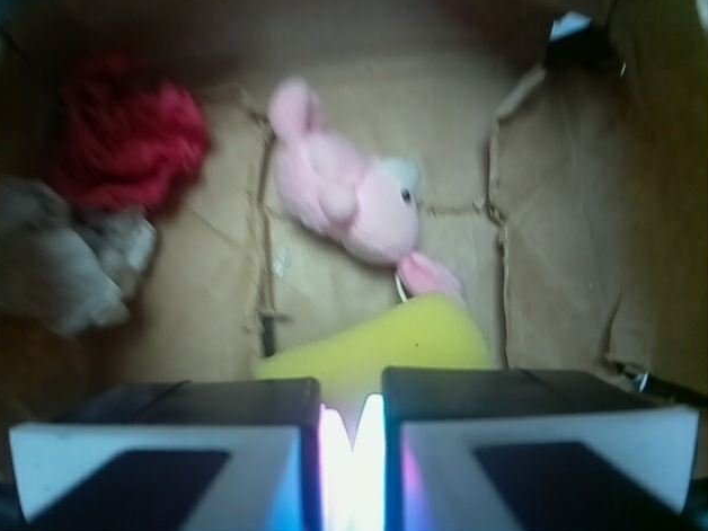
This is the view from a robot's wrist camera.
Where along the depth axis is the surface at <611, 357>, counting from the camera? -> Looks like 158mm.
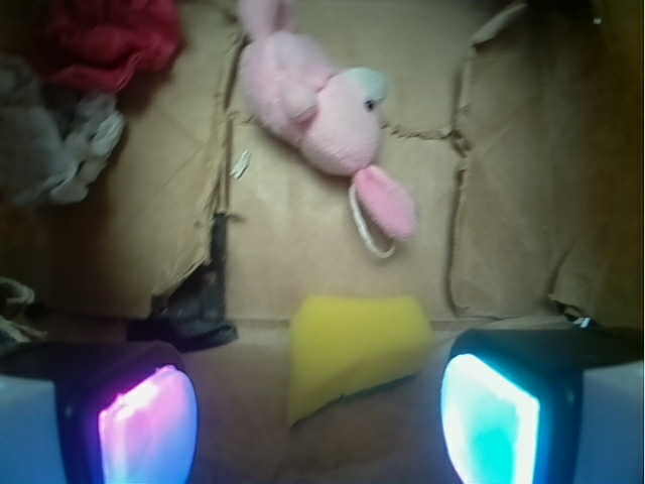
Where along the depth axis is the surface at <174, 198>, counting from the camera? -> Looks like 148mm.
